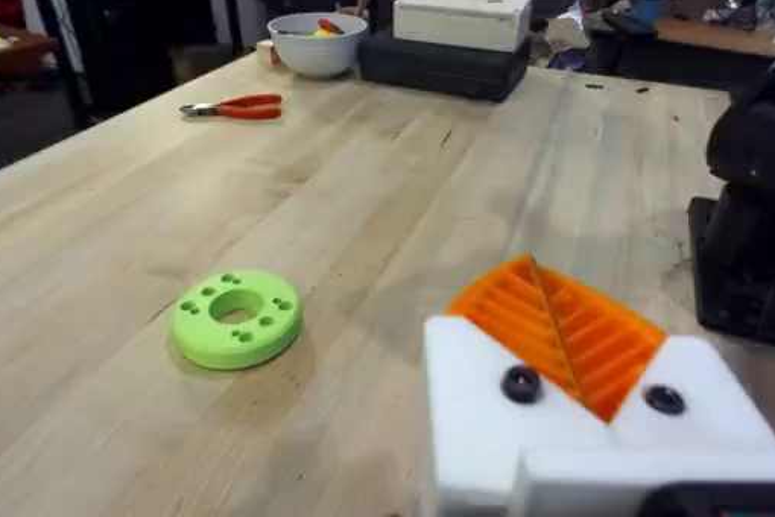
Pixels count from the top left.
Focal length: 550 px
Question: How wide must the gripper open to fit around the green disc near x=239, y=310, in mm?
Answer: 86 mm

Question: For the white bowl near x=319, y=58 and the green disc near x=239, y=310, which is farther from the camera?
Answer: the white bowl

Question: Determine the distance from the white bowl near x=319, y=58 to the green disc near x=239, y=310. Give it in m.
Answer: 0.523 m

